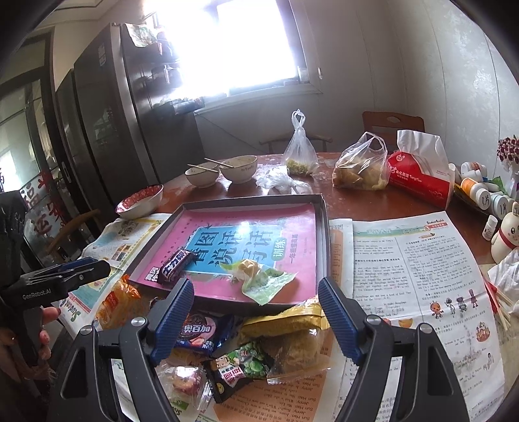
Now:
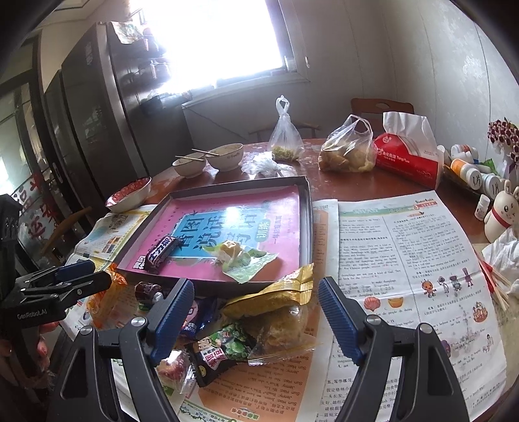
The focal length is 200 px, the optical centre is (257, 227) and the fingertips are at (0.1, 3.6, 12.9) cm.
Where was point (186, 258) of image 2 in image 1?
[201, 274]
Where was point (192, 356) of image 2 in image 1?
[209, 373]
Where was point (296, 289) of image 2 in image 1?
[318, 313]
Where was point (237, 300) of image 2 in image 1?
[256, 321]
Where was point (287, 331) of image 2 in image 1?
[305, 352]
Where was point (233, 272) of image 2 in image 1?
[252, 292]
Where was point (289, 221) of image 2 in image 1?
[305, 240]
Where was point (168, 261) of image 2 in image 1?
[182, 275]
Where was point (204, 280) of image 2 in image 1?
[222, 299]
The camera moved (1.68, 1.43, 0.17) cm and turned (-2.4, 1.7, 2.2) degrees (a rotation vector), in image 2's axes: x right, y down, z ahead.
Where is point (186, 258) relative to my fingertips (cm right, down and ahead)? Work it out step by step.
Same point in image 1: (201, 274)
Lens distortion: too large to triangulate
Depth ≈ 28.2 cm
Right of the camera ≈ -10.5 cm
Down from the camera ≈ 4.7 cm
From the fingertips = (right, down, depth) - fingertips = (-10.5, 4.7, 28.2) - (0.1, 3.6, 12.9) = (-10.6, 1.1, 15.3) cm
Between the fingers? no
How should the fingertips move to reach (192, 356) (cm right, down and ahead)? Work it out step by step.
Same point in image 1: (209, 373)
Lens distortion: too large to triangulate
Depth ≈ 15.6 cm
Right of the camera ≈ -6.2 cm
Down from the camera ≈ 12.5 cm
From the fingertips = (right, down, depth) - fingertips = (-6.2, 12.5, 15.6) - (0.1, 3.6, 12.9) = (-6.3, 8.9, 2.7) cm
Between the fingers? no
